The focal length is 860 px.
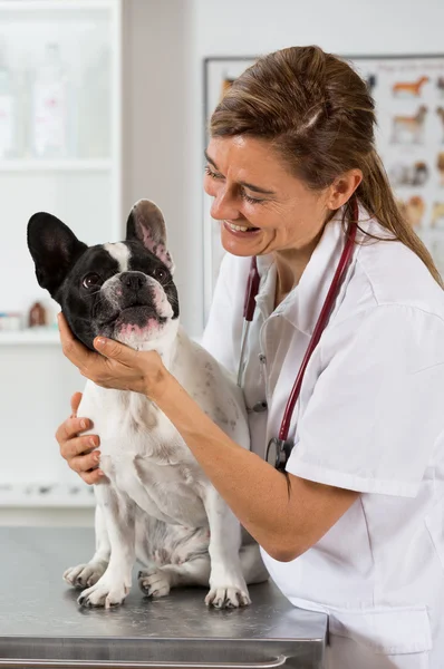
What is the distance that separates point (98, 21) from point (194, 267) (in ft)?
2.63

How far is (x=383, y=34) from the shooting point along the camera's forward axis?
2.66 meters

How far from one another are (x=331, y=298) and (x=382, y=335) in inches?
5.2

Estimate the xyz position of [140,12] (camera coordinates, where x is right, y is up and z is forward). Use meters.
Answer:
(-0.25, 1.00, 2.67)

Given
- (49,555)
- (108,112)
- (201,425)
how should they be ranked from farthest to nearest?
(108,112) > (49,555) > (201,425)

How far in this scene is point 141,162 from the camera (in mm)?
2713

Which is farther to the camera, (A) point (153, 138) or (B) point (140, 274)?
(A) point (153, 138)

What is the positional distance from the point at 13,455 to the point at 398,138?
5.16 feet

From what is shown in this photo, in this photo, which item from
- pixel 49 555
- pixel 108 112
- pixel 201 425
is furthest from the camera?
pixel 108 112

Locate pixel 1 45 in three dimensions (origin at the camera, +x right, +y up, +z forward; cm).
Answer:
(-68, 90, 267)

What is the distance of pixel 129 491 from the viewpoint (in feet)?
4.03

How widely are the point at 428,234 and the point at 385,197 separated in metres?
1.50

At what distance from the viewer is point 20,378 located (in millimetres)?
2754

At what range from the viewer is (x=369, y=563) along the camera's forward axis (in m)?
1.14

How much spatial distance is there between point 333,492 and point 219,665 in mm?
252

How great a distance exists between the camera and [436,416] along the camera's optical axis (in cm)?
108

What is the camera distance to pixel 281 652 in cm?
107

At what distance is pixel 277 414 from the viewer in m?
1.22

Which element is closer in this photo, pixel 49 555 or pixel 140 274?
pixel 140 274

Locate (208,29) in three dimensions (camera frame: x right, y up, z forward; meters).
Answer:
(-0.04, 0.94, 2.66)

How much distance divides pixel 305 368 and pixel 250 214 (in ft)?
0.72

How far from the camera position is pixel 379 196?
1.25m

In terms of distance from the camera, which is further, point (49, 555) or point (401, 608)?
point (49, 555)
